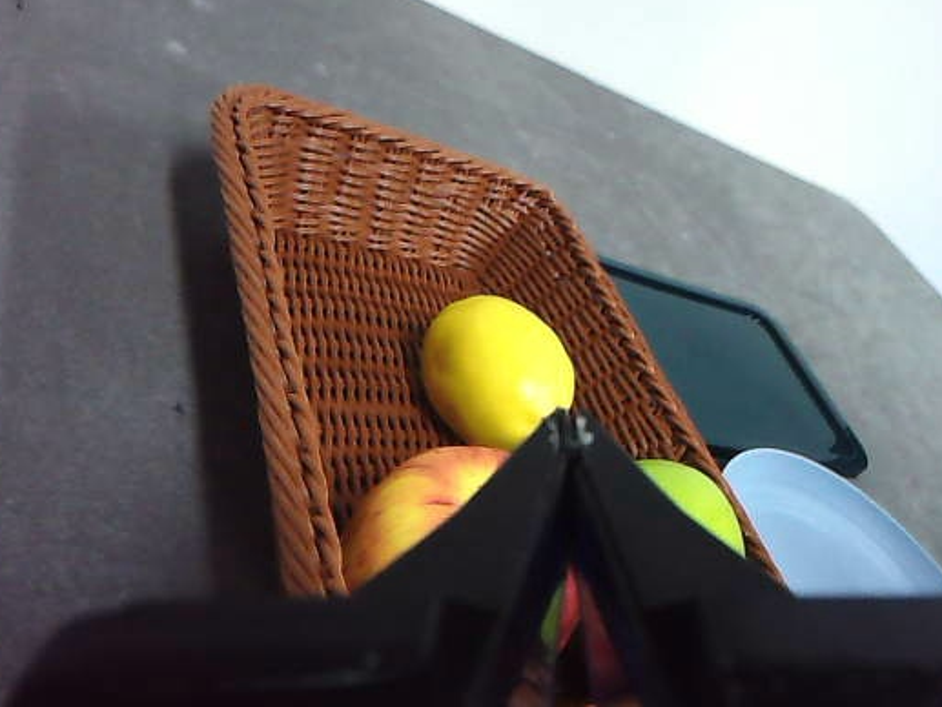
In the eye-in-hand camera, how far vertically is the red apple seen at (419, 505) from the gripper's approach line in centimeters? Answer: Down 6.9 centimetres.
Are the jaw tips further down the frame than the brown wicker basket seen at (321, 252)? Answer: Yes.
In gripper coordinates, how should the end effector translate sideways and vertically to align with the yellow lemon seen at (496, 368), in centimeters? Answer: Left 2.9 centimetres / down 7.8 centimetres.
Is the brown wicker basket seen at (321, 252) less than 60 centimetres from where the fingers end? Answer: Yes.
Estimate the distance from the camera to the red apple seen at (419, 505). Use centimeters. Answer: 22.8 centimetres.
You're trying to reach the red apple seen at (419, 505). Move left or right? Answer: Left.
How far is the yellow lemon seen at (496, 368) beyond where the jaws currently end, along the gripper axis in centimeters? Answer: 17.6 centimetres.
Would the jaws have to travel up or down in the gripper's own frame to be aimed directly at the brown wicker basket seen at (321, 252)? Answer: Down.
